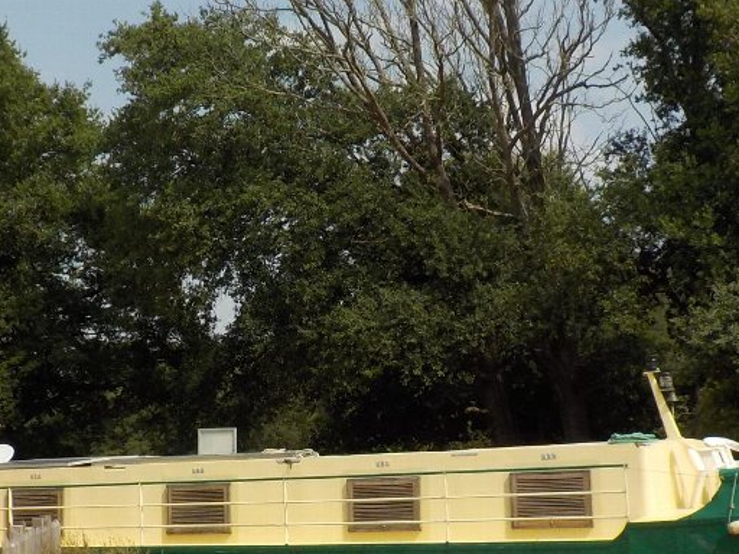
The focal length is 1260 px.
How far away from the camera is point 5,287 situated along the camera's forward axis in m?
25.8

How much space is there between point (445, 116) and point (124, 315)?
7592mm

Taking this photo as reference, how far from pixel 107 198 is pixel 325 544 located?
1441 cm

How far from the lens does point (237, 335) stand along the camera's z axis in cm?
2409

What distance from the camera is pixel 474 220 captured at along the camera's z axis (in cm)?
2304

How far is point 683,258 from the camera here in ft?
41.0

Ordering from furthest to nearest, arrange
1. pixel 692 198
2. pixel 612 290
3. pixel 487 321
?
pixel 487 321 > pixel 612 290 > pixel 692 198

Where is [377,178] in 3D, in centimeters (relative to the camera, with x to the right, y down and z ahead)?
(14, -190, 2455)

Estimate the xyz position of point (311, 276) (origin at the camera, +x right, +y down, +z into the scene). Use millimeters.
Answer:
(-1079, -7, 23138)

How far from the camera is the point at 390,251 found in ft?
76.4

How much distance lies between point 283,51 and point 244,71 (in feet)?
2.90

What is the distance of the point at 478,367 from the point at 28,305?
9518 mm

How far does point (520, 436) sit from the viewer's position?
22.4 meters

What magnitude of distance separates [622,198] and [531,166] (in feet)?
21.8

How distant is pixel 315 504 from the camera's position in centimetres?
1297

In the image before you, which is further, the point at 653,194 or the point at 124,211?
the point at 124,211

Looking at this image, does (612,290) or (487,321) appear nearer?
(612,290)

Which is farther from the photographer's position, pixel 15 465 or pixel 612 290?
pixel 612 290

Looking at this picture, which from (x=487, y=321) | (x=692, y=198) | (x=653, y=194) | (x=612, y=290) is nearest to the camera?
(x=692, y=198)

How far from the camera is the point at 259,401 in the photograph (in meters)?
24.1

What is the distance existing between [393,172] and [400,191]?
0.62 meters

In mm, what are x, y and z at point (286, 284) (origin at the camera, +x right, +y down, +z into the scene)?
(-1526, 150, 23090)

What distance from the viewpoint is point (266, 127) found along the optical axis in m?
24.2
